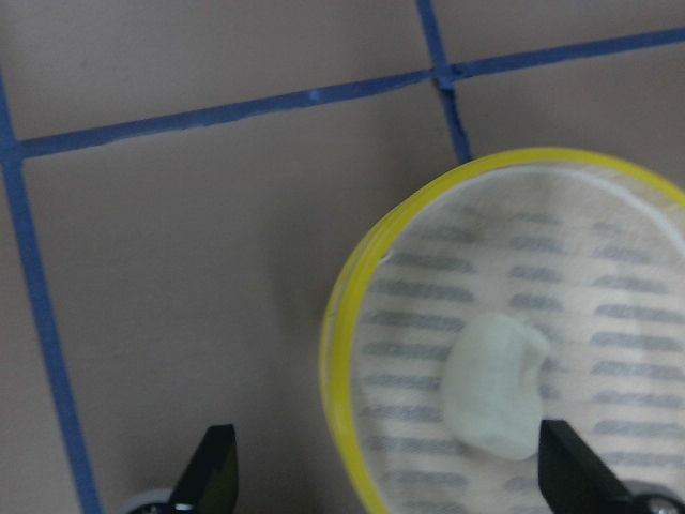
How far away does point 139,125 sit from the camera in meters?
0.269

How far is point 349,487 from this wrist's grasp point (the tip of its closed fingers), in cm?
12.6

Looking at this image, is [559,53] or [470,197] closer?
[470,197]

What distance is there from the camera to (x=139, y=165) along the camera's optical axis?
26.8 cm

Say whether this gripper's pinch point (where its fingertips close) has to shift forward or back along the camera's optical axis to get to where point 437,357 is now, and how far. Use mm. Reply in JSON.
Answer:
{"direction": "forward", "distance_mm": 104}

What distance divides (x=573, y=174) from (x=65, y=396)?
0.282m

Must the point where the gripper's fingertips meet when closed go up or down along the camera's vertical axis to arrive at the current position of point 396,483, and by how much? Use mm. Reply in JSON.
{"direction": "down", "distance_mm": 57}

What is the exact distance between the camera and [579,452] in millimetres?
126

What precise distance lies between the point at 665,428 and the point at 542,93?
20.4 centimetres

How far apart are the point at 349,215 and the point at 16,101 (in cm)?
18.7

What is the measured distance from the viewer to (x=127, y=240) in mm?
264

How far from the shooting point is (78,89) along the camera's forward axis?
10.51 inches

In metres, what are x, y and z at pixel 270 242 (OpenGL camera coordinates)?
(-0.041, 0.009, -0.273)

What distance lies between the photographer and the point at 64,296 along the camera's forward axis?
0.843ft

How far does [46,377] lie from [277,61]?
20.9 centimetres

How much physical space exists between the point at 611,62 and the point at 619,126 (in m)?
0.042

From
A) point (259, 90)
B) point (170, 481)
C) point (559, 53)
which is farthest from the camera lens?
point (559, 53)

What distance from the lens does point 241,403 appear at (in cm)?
26.4

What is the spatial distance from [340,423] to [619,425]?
0.529 feet

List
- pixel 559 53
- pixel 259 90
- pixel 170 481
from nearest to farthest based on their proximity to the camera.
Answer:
1. pixel 170 481
2. pixel 259 90
3. pixel 559 53

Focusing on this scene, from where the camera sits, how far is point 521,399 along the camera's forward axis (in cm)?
26.2

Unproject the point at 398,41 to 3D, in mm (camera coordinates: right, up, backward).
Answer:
(32, 129, -293)

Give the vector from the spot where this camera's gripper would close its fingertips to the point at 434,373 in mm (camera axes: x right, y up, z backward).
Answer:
(35, -3, -103)

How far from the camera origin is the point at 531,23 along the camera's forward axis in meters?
0.306

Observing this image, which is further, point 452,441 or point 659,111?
point 659,111

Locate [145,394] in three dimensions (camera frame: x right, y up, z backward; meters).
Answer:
(-0.104, -0.071, -0.258)

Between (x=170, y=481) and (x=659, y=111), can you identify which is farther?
(x=659, y=111)
